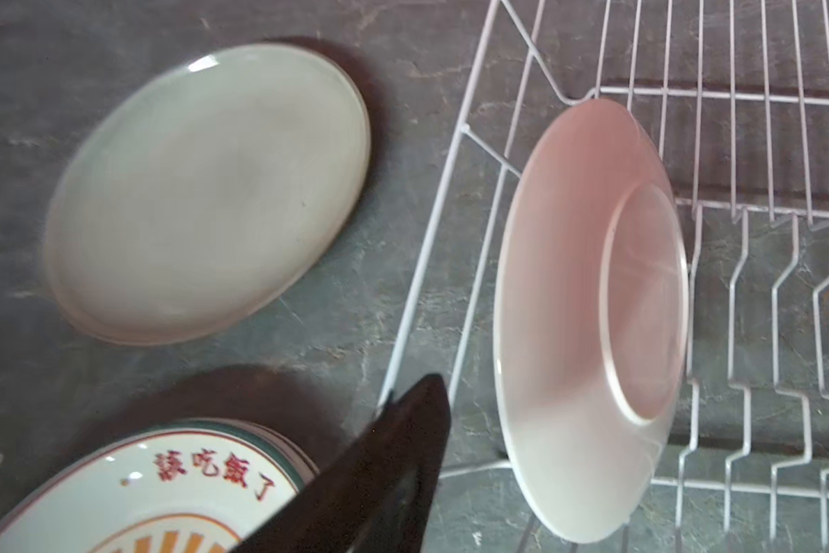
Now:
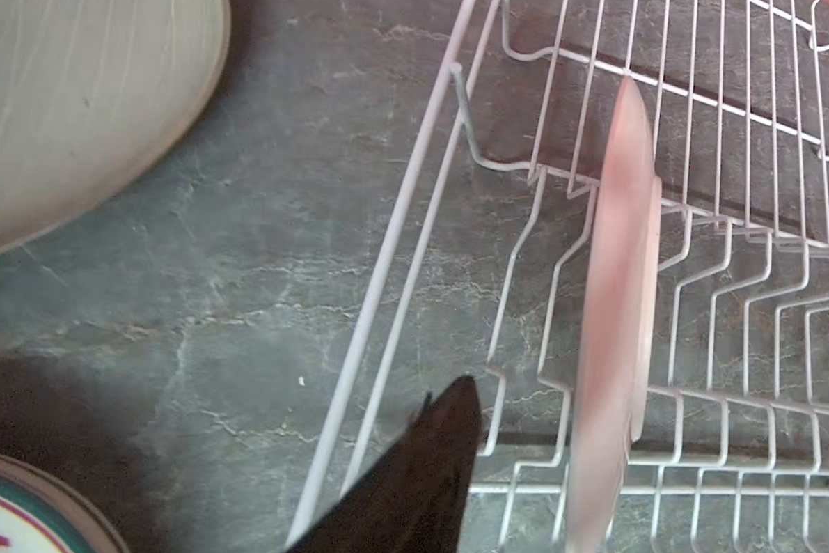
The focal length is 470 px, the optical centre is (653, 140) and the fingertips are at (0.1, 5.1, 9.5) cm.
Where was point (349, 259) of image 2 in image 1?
[460, 290]
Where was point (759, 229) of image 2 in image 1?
[828, 216]
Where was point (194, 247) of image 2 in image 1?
[366, 292]
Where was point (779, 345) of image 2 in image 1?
out of view
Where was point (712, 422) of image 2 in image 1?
[798, 422]
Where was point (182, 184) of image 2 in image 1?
[357, 250]
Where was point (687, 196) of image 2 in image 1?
[738, 195]
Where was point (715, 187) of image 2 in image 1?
[771, 181]
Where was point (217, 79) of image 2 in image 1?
[365, 172]
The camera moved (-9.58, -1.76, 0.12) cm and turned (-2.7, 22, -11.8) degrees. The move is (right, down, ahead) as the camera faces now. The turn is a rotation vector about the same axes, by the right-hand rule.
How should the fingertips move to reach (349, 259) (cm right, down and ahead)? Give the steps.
In image 1: (460, 290)
Lens distortion: small
With the camera's turn undone = (460, 290) rotated by (2.7, -22, 11.8) degrees = (164, 231)
Parallax in x = 164 - 349 = -185 px
Pixels from centre = 164 - 653 = -489 px
Depth = (focal length · move right - pixels from centre · move ahead) / parallax = (470 · (-9.58) - (-489) · 0.12) / (-185) = (-4502.6 - (-58.68)) / (-185) = -4443.92 / (-185) = 24.0 cm
Right of the camera ≈ -15.6 cm
Down from the camera ≈ 5.7 cm
From the fingertips = (right, down, depth) - fingertips = (-15.6, 5.7, 24.0) - (0.1, 5.1, 9.5) = (-15.7, 0.6, 14.5) cm
Between the fingers? no
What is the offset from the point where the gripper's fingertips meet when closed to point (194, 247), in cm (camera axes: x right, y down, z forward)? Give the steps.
In image 1: (366, 292)
Lens distortion: small
With the camera's turn undone = (366, 292) rotated by (2.7, -22, 11.8) degrees = (-12, 218)
Parallax in x = -12 - 194 = -206 px
Pixels from centre = -12 - 653 = -665 px
Depth = (focal length · move right - pixels from centre · move ahead) / parallax = (470 · (-9.58) - (-665) · 0.12) / (-206) = (-4502.6 - (-79.8)) / (-206) = -4422.8 / (-206) = 21.5 cm
Right of the camera ≈ -21.1 cm
Down from the camera ≈ 4.6 cm
From the fingertips = (right, down, depth) - fingertips = (-21.1, 4.6, 21.5) - (0.1, 5.1, 9.5) = (-21.2, -0.5, 12.0) cm
Between the fingers? no
